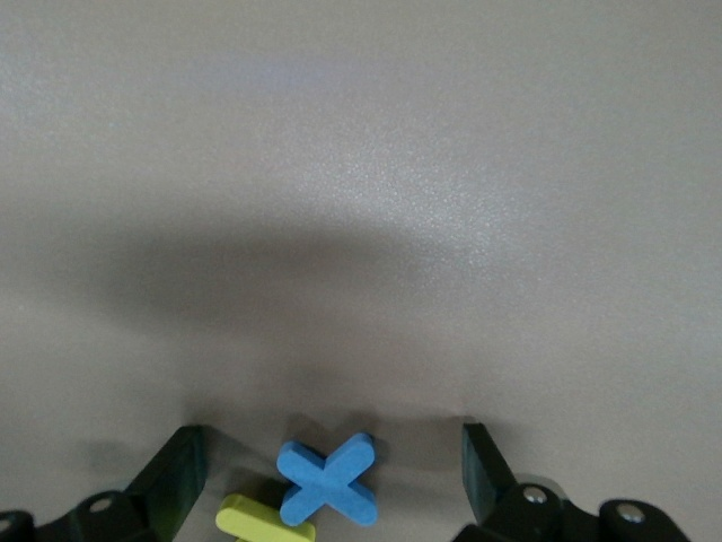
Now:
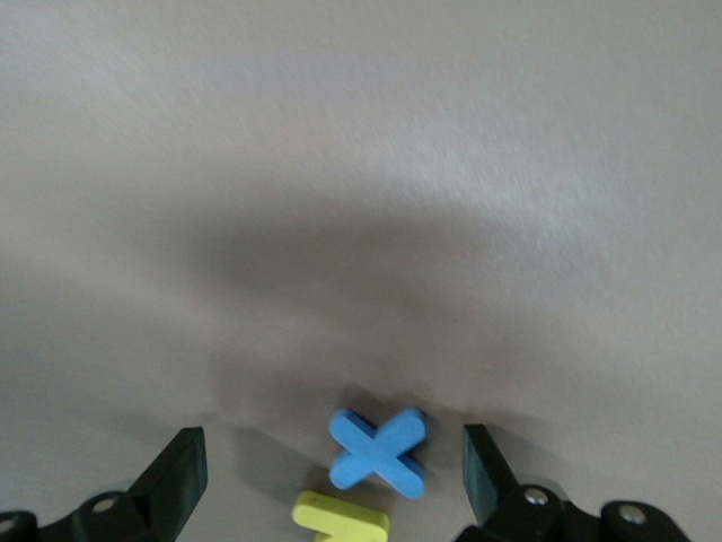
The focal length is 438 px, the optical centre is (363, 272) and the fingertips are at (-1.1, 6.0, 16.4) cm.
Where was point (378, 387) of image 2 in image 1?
[324, 415]
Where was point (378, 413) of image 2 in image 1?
[326, 442]
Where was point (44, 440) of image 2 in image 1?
out of view
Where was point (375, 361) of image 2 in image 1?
[319, 389]
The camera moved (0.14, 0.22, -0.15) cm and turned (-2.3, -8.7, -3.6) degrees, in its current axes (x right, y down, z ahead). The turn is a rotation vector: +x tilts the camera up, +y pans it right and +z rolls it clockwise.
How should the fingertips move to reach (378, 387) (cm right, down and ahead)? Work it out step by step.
Same point in image 1: (324, 415)
Lens distortion: small
With the camera's turn undone = (324, 415) rotated by (2.3, 8.7, 3.6) degrees = (382, 395)
Parallax in y = 395 − 387 = 8 px, too small to triangulate
Estimated depth ≈ 14.5 cm
Right of the camera = (x − centre x) × depth ÷ focal length = (378 − 363) × 14.5 ÷ 438 = 0.5 cm
Down from the camera = (y − centre y) × depth ÷ focal length = (387 − 272) × 14.5 ÷ 438 = 3.8 cm
From the fingertips = (right, down, depth) − fingertips = (0.5, 3.8, 14.5) − (-1.1, 6.0, 16.4) = (1.6, -2.2, -1.9) cm
Would the fingertips close on that exact spot? no
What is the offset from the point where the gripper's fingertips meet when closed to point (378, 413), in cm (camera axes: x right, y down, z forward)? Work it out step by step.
Same point in image 1: (326, 442)
Lens distortion: small
With the camera's turn undone = (326, 442) rotated by (2.3, 8.7, 3.6) degrees = (383, 421)
Parallax in y = 421 − 413 = 8 px, too small to triangulate
Estimated depth ≈ 14.6 cm
Right of the camera = (x − centre x) × depth ÷ focal length = (378 − 363) × 14.6 ÷ 438 = 0.5 cm
Down from the camera = (y − centre y) × depth ÷ focal length = (413 − 272) × 14.6 ÷ 438 = 4.7 cm
From the fingertips = (right, down, depth) − fingertips = (0.5, 4.7, 14.6) − (-1.1, 6.0, 16.4) = (1.6, -1.3, -1.8) cm
Would the fingertips close on that exact spot? maybe
